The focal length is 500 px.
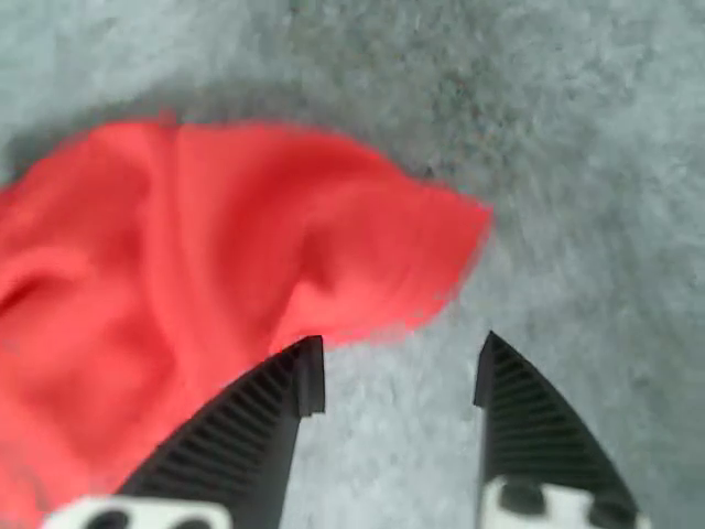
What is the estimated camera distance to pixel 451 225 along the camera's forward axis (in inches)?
4.99

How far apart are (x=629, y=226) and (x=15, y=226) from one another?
0.571 feet

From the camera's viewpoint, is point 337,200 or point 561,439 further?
point 337,200

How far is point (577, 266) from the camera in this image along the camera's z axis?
16.1 centimetres

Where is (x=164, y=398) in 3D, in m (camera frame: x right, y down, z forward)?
(-0.047, 0.033, 0.125)

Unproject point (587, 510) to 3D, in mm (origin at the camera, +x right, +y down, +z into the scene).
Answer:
(35, 36, 74)

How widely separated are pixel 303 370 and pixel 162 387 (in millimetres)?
37

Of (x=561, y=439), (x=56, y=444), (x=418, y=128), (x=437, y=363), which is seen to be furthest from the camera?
(x=437, y=363)

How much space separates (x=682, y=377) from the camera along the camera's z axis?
171mm

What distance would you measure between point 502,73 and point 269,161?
0.074 m

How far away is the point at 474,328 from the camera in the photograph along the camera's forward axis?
6.68 inches

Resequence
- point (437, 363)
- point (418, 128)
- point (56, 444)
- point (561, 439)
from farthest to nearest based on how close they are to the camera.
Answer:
point (437, 363) → point (418, 128) → point (56, 444) → point (561, 439)

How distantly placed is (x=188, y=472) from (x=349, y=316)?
0.059 metres

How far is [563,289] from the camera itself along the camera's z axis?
0.164 m

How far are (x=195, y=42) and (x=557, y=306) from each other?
0.141 m

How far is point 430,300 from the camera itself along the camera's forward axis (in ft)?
0.436

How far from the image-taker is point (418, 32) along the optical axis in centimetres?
14.5

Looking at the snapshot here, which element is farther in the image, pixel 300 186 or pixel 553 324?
pixel 553 324

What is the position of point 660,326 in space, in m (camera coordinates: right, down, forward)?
(0.103, 0.020, 0.166)

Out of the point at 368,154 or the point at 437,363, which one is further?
the point at 437,363

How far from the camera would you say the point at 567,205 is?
0.156m

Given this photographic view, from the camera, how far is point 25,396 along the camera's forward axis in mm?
117

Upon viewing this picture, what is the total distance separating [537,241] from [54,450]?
5.80 inches
